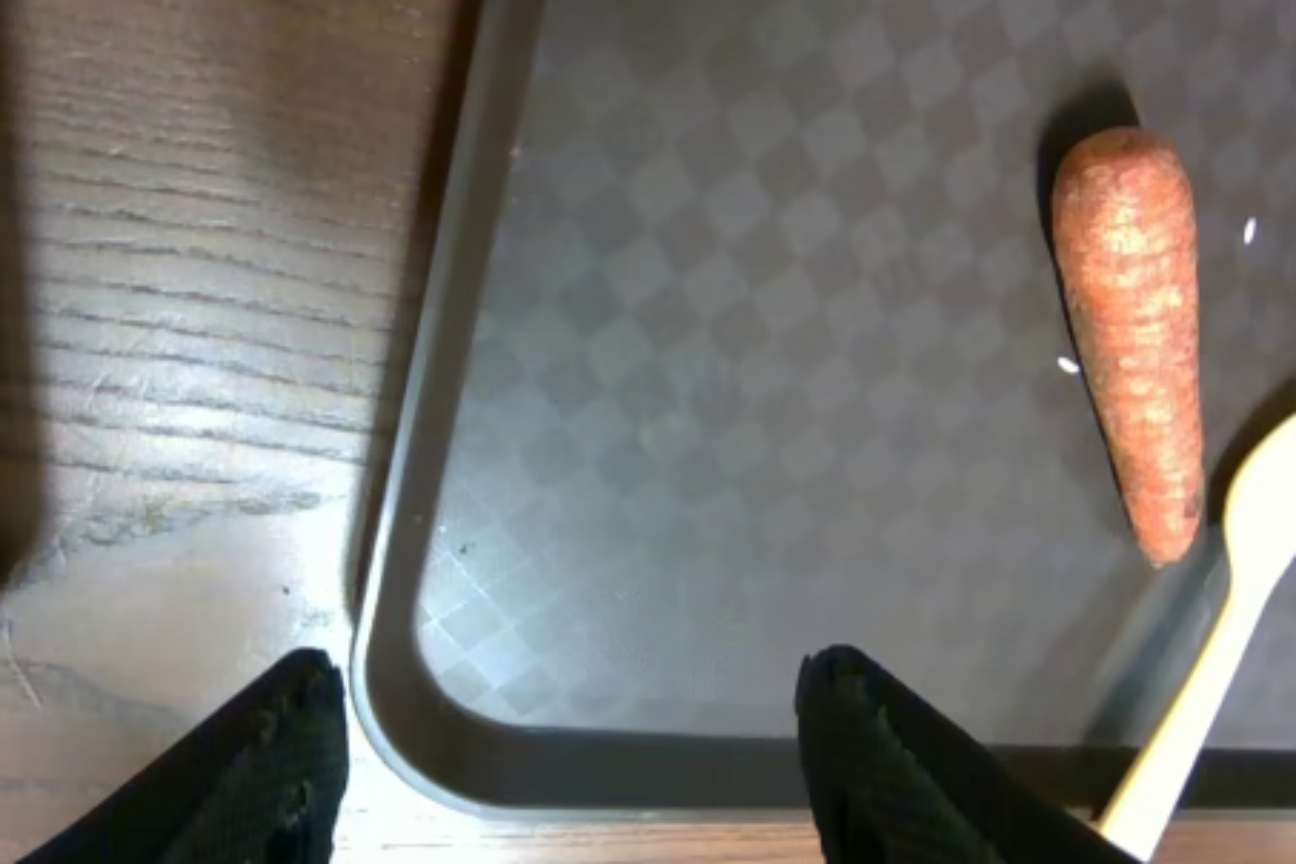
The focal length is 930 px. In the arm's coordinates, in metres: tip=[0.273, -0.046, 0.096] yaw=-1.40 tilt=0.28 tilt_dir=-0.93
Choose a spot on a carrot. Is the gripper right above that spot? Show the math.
Carrot: pixel (1120, 181)
Going straight down, the gripper lands at: (435, 377)
Error right in the picture ≈ 0.137 m
Error up in the picture ≈ 0.038 m
Picture right, in the arm's axes = (cos(yaw), sin(yaw)) = (cos(-1.40), sin(-1.40)) = (0.170, -0.985)
Picture up, in the arm's axes = (-sin(yaw), cos(yaw)) = (0.985, 0.170)
Move = error right × picture right + error up × picture up = 0.137 × (0.170, -0.985) + 0.038 × (0.985, 0.170) = (0.061, -0.128) m
Goal = tip + move = (0.273, -0.046) + (0.061, -0.128) = (0.334, -0.174) m
Distance to move = √(0.061² + (-0.128)²) = 0.142 m
Lined up (within 0.02 m)? 0.142 ≥ 0.02, so no
